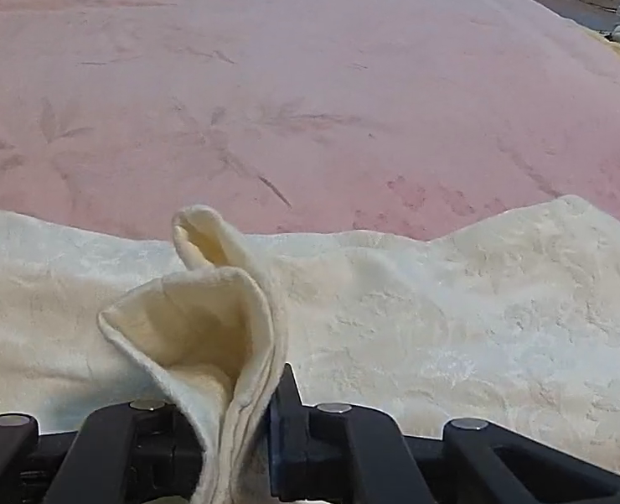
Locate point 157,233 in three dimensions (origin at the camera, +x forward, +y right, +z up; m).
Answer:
(0.230, -0.057, 0.007)

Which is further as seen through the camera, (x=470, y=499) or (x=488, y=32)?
(x=488, y=32)

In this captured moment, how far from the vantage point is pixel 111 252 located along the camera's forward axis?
0.189 m

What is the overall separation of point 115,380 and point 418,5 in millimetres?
567

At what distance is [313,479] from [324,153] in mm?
227

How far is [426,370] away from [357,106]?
0.723 feet

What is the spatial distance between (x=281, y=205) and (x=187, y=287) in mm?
126

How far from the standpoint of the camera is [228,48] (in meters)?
0.391

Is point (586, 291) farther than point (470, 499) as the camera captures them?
Yes

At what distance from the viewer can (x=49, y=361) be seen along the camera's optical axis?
16.0cm

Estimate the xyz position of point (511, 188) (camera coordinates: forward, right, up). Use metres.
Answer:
(0.333, 0.112, 0.034)

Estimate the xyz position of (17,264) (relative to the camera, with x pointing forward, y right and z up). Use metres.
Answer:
(0.169, -0.085, -0.004)

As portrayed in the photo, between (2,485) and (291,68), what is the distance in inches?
13.70

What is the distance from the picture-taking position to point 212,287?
5.58 inches

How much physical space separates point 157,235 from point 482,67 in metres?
0.372

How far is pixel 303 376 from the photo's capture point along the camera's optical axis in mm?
169

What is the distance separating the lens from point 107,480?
7.7 cm

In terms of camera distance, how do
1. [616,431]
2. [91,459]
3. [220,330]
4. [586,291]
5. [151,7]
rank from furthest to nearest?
[151,7], [586,291], [616,431], [220,330], [91,459]

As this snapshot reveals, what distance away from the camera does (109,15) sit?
0.391 meters

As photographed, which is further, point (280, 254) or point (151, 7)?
point (151, 7)

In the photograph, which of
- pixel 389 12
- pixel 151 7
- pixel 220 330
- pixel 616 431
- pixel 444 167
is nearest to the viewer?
pixel 220 330

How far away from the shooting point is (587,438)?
172mm

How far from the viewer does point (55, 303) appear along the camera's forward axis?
16.8 centimetres
